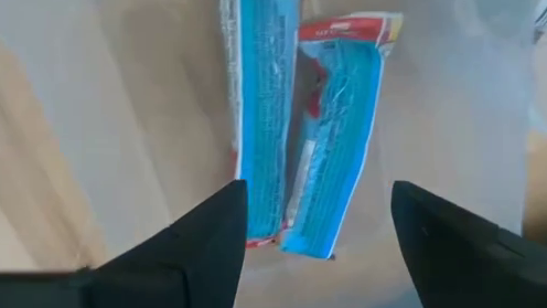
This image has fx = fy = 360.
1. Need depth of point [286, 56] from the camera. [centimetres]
Roughly 13.0 centimetres.
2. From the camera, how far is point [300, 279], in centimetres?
Roughly 20.5 centimetres.
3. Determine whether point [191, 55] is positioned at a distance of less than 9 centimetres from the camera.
No.
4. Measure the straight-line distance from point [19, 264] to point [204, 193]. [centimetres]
Roughly 9.2 centimetres.
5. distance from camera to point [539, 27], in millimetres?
Roughly 154 millimetres.
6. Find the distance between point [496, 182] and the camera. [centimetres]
Roughly 21.1 centimetres.
